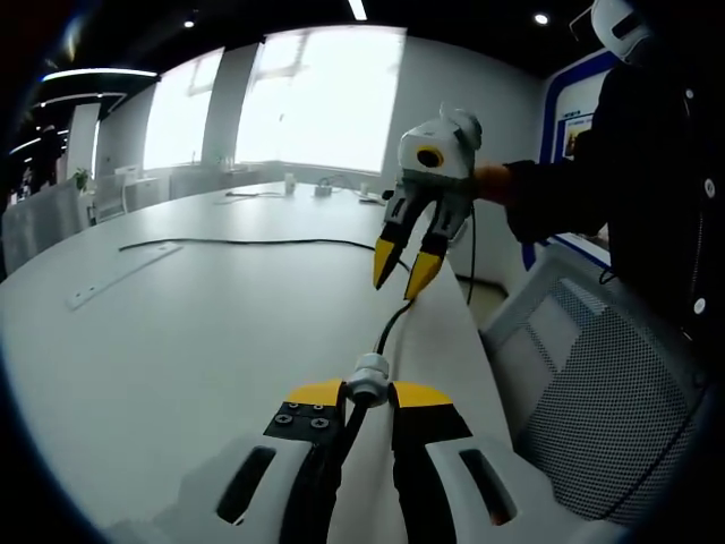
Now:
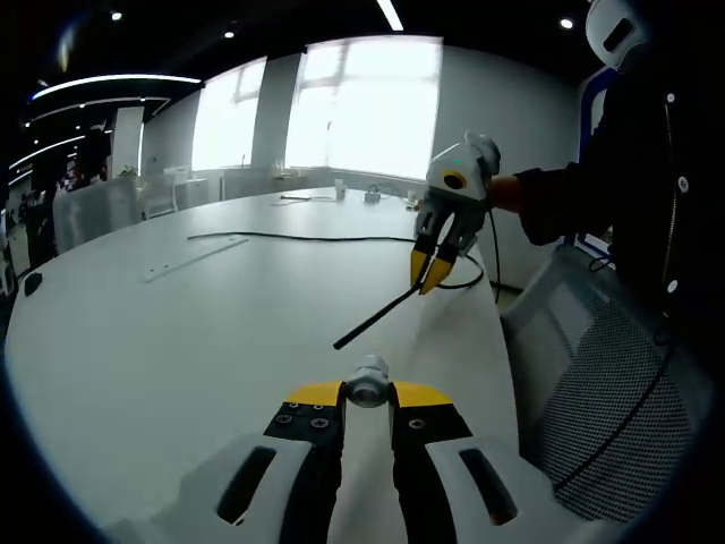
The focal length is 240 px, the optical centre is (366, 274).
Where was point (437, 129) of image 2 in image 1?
[394, 121]
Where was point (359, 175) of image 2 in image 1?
[311, 168]
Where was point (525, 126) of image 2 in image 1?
[485, 118]
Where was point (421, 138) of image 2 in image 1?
[377, 130]
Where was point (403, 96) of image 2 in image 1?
[360, 87]
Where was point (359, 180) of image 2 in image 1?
[310, 174]
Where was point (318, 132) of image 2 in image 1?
[271, 124]
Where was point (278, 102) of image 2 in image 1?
[231, 94]
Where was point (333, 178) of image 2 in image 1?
[283, 172]
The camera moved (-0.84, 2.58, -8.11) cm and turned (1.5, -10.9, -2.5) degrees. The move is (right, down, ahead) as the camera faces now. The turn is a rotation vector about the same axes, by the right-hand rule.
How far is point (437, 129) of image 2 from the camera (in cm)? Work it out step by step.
In image 1: (394, 121)
Lens distortion: too large to triangulate
Depth by eye ~ 201.5 cm
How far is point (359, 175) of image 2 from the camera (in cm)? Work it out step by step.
In image 1: (311, 168)
Lens distortion: too large to triangulate
Depth by eye ~ 246.9 cm
